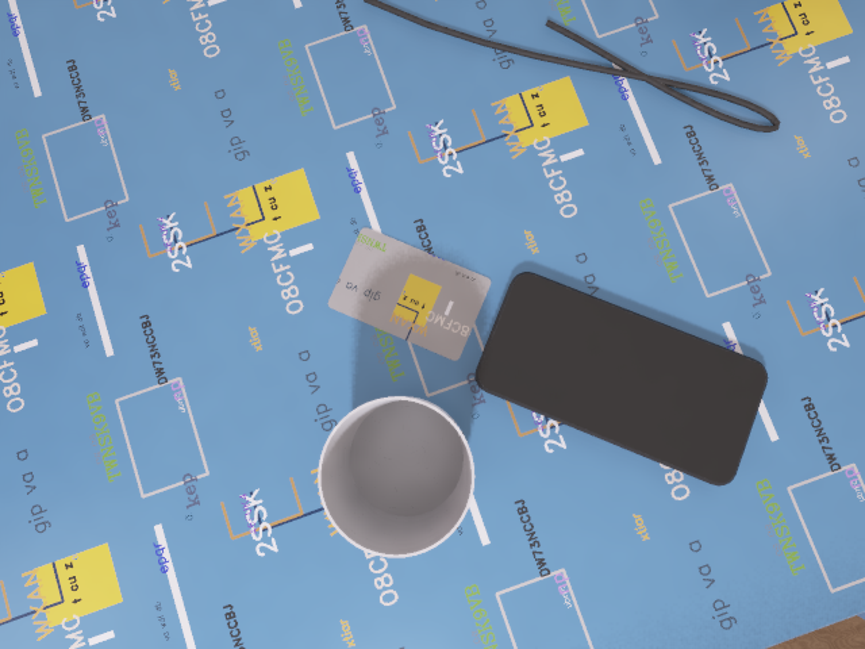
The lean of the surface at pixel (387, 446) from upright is 90 deg.
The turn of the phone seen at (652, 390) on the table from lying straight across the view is 22 deg.
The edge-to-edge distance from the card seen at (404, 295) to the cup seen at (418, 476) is 28 millimeters.
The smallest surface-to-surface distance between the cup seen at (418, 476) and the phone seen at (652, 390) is 24 millimeters.
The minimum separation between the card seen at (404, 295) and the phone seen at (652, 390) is 11 millimeters.
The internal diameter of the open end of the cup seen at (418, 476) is 68 millimeters.
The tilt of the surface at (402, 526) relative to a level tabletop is 88 deg.
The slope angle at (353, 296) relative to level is 0 deg.
